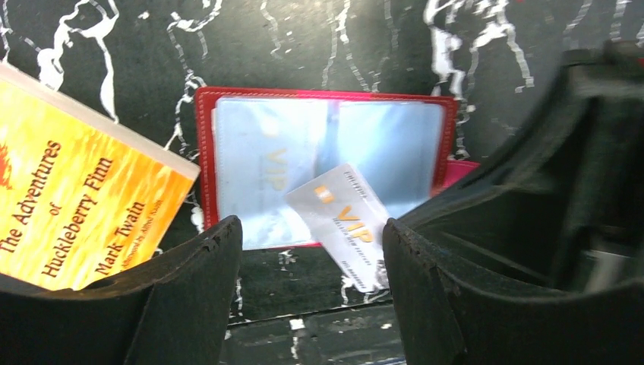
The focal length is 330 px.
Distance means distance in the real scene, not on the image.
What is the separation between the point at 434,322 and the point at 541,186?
6.8cm

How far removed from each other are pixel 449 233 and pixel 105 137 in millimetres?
178

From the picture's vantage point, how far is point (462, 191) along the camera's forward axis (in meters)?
0.148

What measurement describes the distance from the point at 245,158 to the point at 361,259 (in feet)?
0.322

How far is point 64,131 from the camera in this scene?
0.163 metres

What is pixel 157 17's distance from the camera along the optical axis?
0.170 meters

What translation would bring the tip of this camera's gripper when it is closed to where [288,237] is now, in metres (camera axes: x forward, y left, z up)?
(0.074, 0.016, -0.018)

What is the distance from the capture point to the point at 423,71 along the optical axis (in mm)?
202

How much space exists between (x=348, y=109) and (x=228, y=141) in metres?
0.074

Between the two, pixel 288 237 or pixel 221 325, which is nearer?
pixel 221 325

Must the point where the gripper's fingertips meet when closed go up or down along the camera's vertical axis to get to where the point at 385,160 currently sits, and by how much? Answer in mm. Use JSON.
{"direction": "up", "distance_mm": 34}

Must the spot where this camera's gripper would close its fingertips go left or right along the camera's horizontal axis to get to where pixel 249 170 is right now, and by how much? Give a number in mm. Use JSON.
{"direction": "left", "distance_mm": 39}

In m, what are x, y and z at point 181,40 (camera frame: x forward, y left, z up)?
(0.176, 0.073, 0.078)

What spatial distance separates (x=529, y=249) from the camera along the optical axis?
13.2 cm

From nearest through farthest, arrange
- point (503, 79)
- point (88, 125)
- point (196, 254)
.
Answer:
point (196, 254)
point (88, 125)
point (503, 79)

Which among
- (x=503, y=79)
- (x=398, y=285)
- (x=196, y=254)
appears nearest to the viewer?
(x=196, y=254)

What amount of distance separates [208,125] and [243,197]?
0.049 m

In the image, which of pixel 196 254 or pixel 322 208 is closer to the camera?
pixel 196 254

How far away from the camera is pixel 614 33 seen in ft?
0.697

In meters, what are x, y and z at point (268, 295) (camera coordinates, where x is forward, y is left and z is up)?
(0.242, 0.035, -0.081)

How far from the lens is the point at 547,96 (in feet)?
0.406

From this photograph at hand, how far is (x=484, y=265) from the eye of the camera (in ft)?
0.494

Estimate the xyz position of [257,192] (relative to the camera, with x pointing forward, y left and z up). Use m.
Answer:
(0.209, 0.037, -0.004)

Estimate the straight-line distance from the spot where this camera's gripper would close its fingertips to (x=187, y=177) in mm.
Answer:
77

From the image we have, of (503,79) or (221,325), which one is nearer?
(221,325)

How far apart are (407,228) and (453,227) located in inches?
1.56

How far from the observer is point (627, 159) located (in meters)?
0.095
